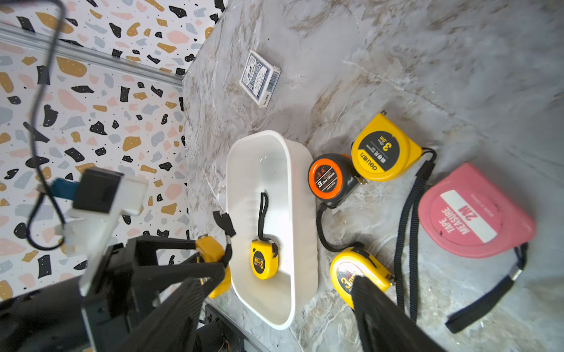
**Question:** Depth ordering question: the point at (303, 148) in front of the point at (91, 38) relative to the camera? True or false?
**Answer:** true

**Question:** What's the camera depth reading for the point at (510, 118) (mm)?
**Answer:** 148 mm

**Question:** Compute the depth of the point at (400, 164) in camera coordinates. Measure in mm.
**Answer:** 182 mm

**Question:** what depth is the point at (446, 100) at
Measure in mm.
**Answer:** 176 mm

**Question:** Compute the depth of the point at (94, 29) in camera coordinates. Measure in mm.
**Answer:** 552 mm

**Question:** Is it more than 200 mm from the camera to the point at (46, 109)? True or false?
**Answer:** true

